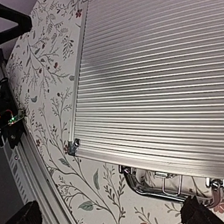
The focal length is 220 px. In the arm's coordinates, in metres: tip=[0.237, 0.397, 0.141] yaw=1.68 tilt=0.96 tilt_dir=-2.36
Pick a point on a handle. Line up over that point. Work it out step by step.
Handle: at (164, 195)
Going straight down, the gripper lands at: (200, 180)
Offset right in the picture ≈ -0.041 m
Offset up in the picture ≈ -0.016 m
Picture right, in the arm's axes = (cos(yaw), sin(yaw)) = (cos(1.68), sin(1.68)) = (-0.109, 0.994)
Picture up, in the arm's axes = (-sin(yaw), cos(yaw)) = (-0.994, -0.109)
Move = offset right × picture right + offset up × picture up = -0.041 × (-0.109, 0.994) + (-0.016) × (-0.994, -0.109) = (0.020, -0.039) m
Target = tip + move = (0.237, 0.397) + (0.020, -0.039) = (0.257, 0.358) m
Length of the move = √(0.020² + (-0.039)²) = 0.044 m
Already lined up (within 0.02 m)? 0.044 ≥ 0.02, so no
